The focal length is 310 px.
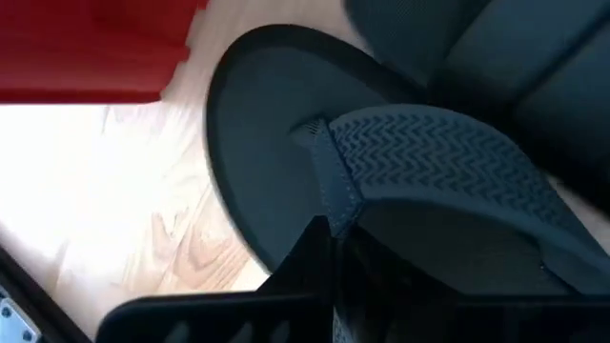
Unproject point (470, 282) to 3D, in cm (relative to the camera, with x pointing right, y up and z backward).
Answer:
(6.5, -4.3, -12.2)

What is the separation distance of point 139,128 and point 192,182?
5.4cm

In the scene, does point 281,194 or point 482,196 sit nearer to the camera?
point 482,196

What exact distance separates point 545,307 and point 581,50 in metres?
0.07

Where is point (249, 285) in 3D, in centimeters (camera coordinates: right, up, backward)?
(-3.7, -7.0, -19.5)

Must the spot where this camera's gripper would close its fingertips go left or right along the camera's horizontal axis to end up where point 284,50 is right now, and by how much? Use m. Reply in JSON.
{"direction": "left", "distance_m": 0.021}

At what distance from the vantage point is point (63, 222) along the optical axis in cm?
26.0

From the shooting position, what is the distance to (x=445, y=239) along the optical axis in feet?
0.40

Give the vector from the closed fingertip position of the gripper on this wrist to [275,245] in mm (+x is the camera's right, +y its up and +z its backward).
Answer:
(-27, -19, -57)

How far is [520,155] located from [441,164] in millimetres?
25

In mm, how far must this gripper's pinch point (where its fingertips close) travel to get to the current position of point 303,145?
51

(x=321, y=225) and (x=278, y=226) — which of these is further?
(x=278, y=226)

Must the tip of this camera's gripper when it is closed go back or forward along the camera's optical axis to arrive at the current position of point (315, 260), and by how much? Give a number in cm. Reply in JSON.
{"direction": "back", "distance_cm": 3.7}

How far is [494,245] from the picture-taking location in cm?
11.6

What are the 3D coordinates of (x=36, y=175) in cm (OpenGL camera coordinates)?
(-23.2, -0.1, -26.2)

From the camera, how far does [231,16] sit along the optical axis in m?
0.17

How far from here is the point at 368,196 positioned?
8.8 centimetres

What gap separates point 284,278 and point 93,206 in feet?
0.79

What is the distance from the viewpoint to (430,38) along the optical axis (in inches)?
4.35

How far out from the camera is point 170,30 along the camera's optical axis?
0.16 metres

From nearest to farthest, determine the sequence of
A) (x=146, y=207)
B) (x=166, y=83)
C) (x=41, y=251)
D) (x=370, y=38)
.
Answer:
1. (x=370, y=38)
2. (x=166, y=83)
3. (x=146, y=207)
4. (x=41, y=251)

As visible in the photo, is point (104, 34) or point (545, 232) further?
point (104, 34)

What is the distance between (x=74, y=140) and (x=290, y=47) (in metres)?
0.20

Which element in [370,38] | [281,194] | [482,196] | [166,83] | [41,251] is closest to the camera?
[482,196]

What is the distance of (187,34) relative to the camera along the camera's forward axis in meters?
0.17

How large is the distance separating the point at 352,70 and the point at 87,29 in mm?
106

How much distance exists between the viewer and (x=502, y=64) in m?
0.08
